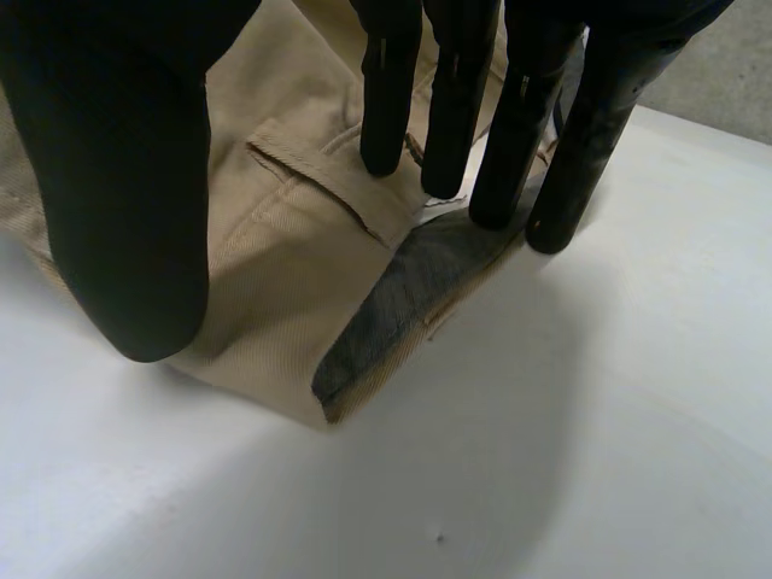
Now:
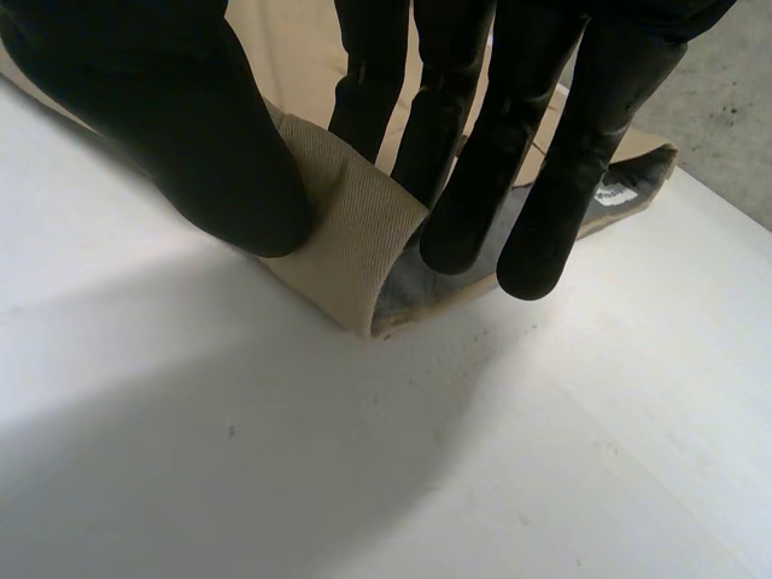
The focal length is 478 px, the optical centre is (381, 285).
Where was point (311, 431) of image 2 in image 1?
out of view
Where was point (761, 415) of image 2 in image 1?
out of view
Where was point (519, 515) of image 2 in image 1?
out of view
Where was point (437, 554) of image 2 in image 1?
out of view
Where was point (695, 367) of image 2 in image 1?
out of view
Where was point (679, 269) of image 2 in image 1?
out of view
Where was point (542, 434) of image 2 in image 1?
out of view
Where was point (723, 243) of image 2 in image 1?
out of view
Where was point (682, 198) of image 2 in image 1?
out of view
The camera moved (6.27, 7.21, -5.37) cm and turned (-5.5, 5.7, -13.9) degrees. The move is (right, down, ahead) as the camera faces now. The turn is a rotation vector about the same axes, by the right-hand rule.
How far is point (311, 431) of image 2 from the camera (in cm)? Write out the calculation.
In image 1: out of view, so can't triangulate
Depth ≈ 10.9 cm
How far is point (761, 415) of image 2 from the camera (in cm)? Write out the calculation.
In image 1: out of view, so can't triangulate
Depth ≈ 20.0 cm
